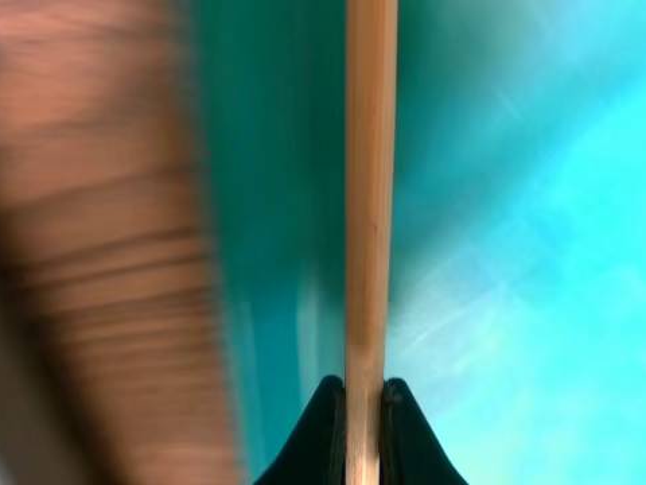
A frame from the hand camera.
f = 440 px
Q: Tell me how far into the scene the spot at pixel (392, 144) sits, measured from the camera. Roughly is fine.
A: 87 millimetres
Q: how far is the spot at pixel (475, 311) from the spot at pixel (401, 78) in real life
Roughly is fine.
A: 58 millimetres
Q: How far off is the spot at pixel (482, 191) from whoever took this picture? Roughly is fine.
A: 90 millimetres
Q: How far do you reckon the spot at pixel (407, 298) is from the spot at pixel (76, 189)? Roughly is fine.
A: 78 millimetres
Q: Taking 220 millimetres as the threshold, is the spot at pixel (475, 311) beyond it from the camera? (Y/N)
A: N
